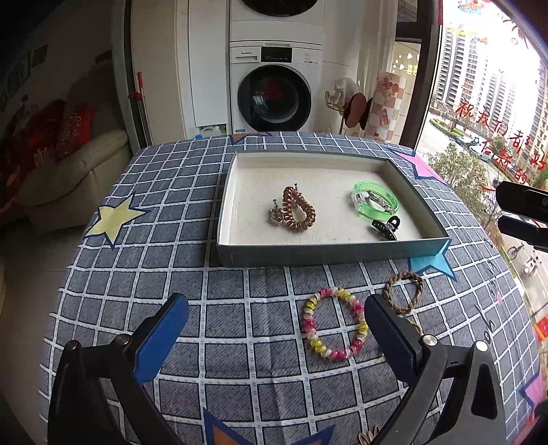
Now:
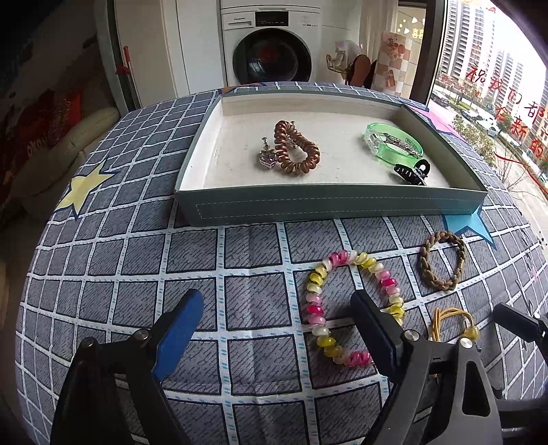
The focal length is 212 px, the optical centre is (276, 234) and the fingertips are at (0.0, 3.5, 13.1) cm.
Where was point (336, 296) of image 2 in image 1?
[323, 316]
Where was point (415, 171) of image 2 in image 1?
[387, 225]
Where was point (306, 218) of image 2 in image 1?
[304, 264]
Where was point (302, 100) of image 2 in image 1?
[304, 159]
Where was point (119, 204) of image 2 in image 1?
[157, 242]
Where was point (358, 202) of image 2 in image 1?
[340, 254]
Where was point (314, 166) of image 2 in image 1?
[311, 224]
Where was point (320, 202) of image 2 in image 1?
[314, 254]
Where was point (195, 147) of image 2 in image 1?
[223, 205]
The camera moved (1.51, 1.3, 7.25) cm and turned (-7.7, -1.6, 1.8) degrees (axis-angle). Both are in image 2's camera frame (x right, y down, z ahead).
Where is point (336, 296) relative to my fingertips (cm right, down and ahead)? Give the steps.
Same point in image 1: (323, 316)
Lens distortion: too large to triangulate
Depth by eye ≈ 12.2 cm
Right of the camera ≈ 3.6 cm
Down from the camera ≈ 3.8 cm
From the fingertips = (right, down, depth) - fingertips = (3.6, 3.8, 12.2) - (0.0, 3.5, 13.1) = (3.6, 0.3, -0.9) cm
Is that point where the fingertips would close? maybe
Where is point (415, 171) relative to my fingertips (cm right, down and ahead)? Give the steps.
Same point in image 1: (387, 225)
Lens distortion: too large to triangulate
Depth by eye ≈ 16.9 cm
Right of the camera ≈ 13.7 cm
Down from the camera ≈ -6.2 cm
From the fingertips = (right, down, depth) - fingertips = (13.7, -6.2, 16.9) - (0.0, 3.5, 13.1) = (13.7, -9.7, 3.8) cm
Is that point where the fingertips would close? no
